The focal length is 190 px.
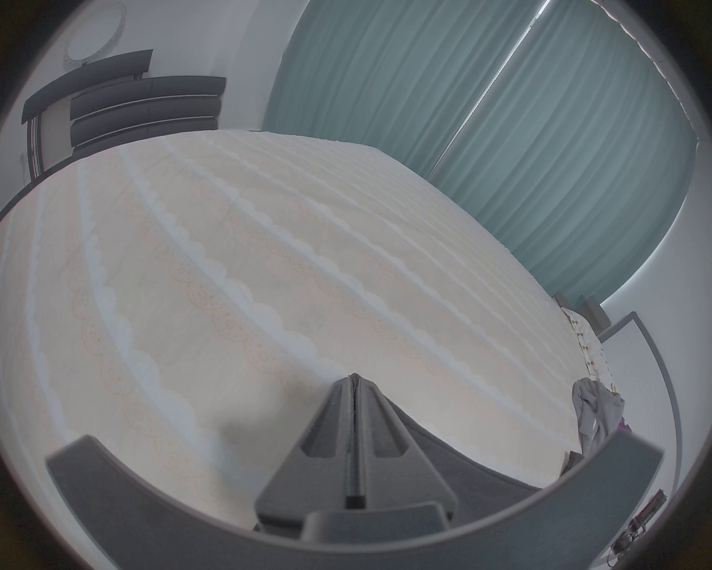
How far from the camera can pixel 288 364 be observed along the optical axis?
11.3 centimetres

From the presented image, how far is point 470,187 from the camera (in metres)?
1.055

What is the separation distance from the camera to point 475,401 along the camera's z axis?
0.152 m

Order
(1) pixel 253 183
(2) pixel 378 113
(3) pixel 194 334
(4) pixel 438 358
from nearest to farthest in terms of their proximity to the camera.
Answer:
(3) pixel 194 334
(4) pixel 438 358
(1) pixel 253 183
(2) pixel 378 113

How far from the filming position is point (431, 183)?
116.7 centimetres

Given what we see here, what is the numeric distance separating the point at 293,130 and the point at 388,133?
912 mm

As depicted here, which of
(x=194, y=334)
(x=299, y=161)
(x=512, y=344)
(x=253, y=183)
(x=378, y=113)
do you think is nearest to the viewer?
(x=194, y=334)

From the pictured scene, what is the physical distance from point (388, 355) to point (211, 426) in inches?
5.06

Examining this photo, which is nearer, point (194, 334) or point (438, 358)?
point (194, 334)

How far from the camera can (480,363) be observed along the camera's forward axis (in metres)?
0.190

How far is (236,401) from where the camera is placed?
3.39 inches

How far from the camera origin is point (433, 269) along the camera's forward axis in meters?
0.271

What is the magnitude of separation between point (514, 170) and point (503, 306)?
1145 millimetres

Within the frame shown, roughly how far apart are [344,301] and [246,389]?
99mm

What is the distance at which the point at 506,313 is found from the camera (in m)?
0.313

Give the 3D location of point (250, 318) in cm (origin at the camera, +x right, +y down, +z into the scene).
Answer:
(-7.0, 2.3, 11.9)

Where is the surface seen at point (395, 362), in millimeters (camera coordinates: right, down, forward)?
(32, 61, 147)

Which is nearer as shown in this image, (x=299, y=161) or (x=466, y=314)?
(x=466, y=314)

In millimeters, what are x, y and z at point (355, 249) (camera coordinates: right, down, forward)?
(0, -40, 216)

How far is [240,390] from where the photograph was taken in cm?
9.1

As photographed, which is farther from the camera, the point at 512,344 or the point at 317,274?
the point at 512,344

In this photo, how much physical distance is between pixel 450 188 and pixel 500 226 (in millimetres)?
425

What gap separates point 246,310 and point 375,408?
0.103 meters
